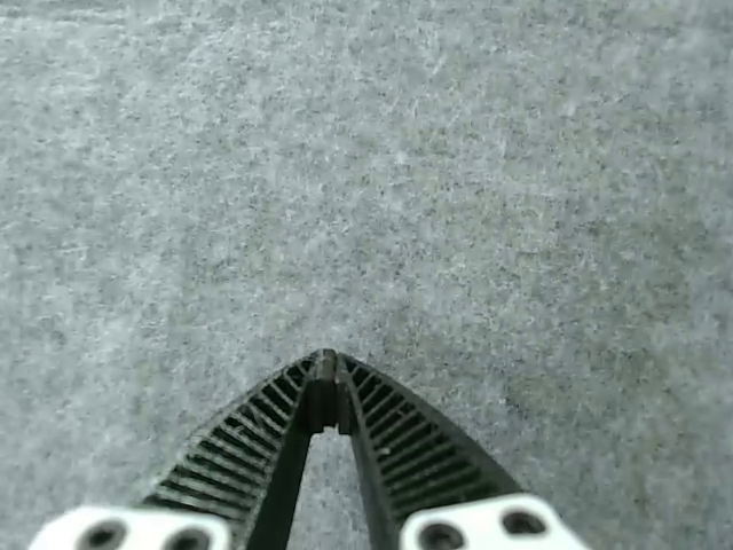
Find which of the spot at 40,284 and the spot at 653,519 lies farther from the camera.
The spot at 40,284
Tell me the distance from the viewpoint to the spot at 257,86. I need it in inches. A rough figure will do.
7 inches
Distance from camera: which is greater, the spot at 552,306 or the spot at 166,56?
The spot at 166,56
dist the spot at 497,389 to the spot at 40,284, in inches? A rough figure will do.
5 inches
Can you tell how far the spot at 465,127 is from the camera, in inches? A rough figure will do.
6 inches
